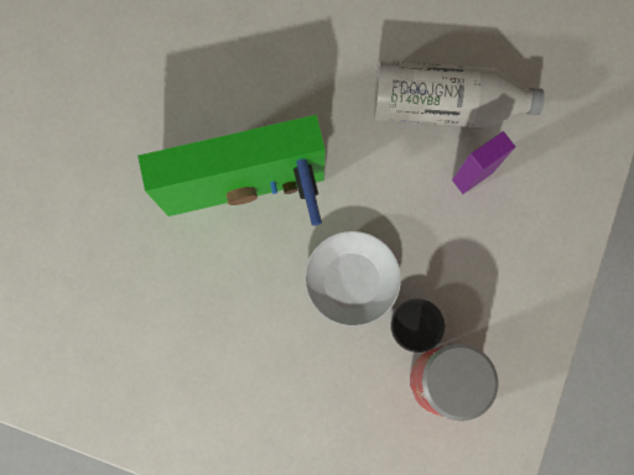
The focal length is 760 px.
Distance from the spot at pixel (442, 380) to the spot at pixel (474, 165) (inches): 8.8 inches
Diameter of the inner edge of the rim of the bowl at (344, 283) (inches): 4.0 inches
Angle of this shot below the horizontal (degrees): 80°
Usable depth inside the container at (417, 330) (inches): 0.8 inches
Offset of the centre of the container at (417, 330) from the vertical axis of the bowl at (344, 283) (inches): 3.4 inches
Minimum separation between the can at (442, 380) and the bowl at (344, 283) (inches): 2.4 inches
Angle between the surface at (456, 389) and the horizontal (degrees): 0°
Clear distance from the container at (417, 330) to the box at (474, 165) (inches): 5.3 inches
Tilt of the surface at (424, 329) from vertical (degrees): 90°
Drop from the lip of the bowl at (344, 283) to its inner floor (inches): 0.9 inches
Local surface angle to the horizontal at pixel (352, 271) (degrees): 0°
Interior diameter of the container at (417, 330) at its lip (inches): 2.1 inches
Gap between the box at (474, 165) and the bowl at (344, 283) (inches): 4.4 inches
